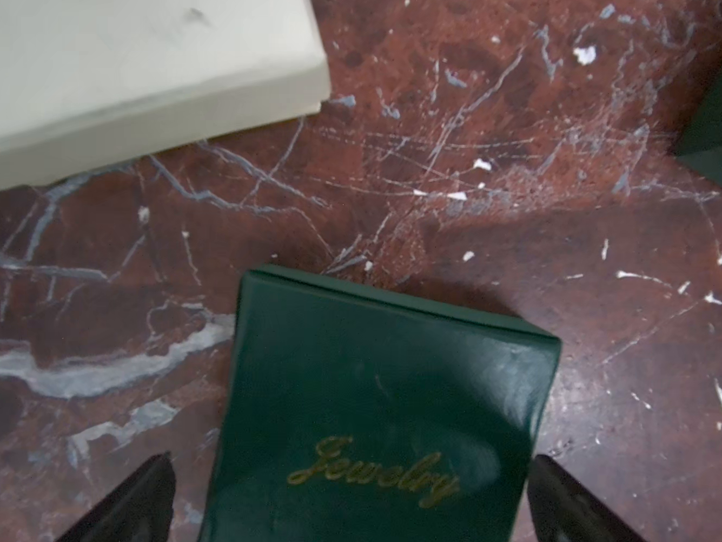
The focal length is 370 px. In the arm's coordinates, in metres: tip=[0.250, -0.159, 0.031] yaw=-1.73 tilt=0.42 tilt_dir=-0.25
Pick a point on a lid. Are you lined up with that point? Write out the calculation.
Lid: pixel (371, 397)
Going straight down, the gripper lands at: (354, 476)
Gap right in the image ≈ 0.005 m
Gap up in the image ≈ 0.021 m
Image right, in the arm's axes = (cos(yaw), sin(yaw)) = (cos(-1.73), sin(-1.73)) = (-0.159, -0.987)
Image up, in the arm's axes = (-sin(yaw), cos(yaw)) = (0.987, -0.159)
Move = gap right · image right + gap up · image up = 0.005 · (-0.159, -0.987) + 0.021 · (0.987, -0.159) = (0.020, -0.008) m
Target = tip + move = (0.250, -0.159) + (0.020, -0.008) = (0.270, -0.167) m
Length of the move = √(0.020² + (-0.008)²) = 0.022 m
Lined up (within 0.02 m)? 0.022 ≥ 0.02, so no
